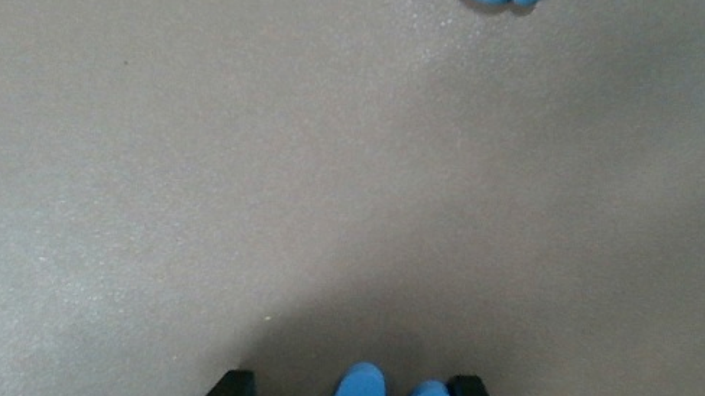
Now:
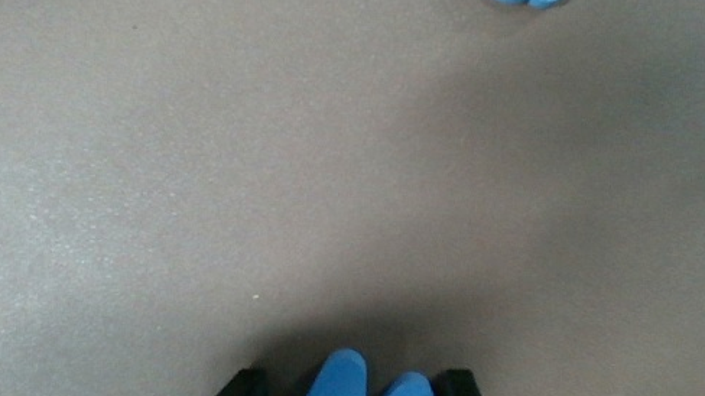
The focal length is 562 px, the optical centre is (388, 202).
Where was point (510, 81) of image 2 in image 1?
[501, 81]
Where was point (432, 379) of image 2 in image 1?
[449, 387]
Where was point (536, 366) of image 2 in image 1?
[555, 364]
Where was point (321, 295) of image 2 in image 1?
[332, 311]
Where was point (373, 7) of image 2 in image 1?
[358, 21]
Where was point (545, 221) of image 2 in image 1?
[550, 218]
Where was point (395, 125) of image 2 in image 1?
[390, 135]
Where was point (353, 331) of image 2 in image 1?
[367, 345]
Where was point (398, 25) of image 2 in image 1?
[384, 35]
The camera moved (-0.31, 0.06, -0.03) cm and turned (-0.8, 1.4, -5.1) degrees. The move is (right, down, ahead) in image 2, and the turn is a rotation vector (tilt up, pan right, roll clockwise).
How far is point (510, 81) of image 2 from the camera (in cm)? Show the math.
Match in image 1: (501, 81)
Lens distortion: small
Without the rotation = (501, 81) rotated by (0.8, -1.4, 5.1) degrees = (498, 83)
Shift in x = 498 - 510 = -12 px
Pixels from centre = 498 - 388 = 110 px
Depth = (focal length * move right - pixels from centre * move ahead) / shift = (562 * (-0.31) - 110 * (-0.03)) / (-12) = (-174.22 - (-3.3)) / (-12) = -170.92 / (-12) = 14.2 cm
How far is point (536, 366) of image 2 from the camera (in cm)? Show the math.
Match in image 1: (555, 364)
Lens distortion: small
Without the rotation = (555, 364) rotated by (0.8, -1.4, 5.1) degrees = (525, 368)
Shift in x = 525 - 536 = -11 px
Pixels from centre = 525 - 388 = 137 px
Depth = (focal length * move right - pixels from centre * move ahead) / shift = (562 * (-0.31) - 137 * (-0.03)) / (-11) = (-174.22 - (-4.11)) / (-11) = -170.11 / (-11) = 15.5 cm
